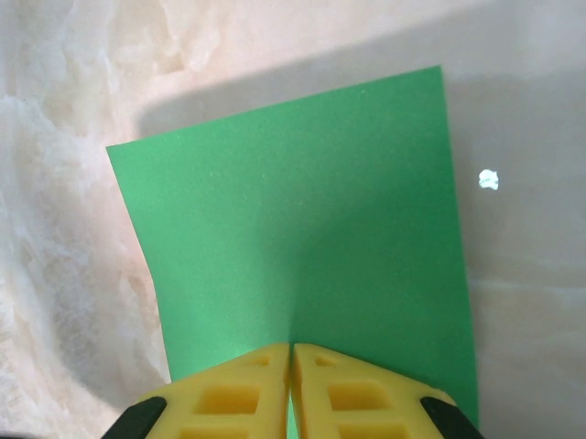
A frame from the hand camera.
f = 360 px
[request] Work out how the tool tip must move in its own frame to touch the green paper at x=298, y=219.
A: right by 0.0 inches, then down by 1.5 inches, then forward by 0.2 inches
B: right by 0.0 inches, then up by 1.5 inches, then forward by 0.2 inches
[reply] B: right by 0.0 inches, then up by 1.5 inches, then forward by 0.2 inches
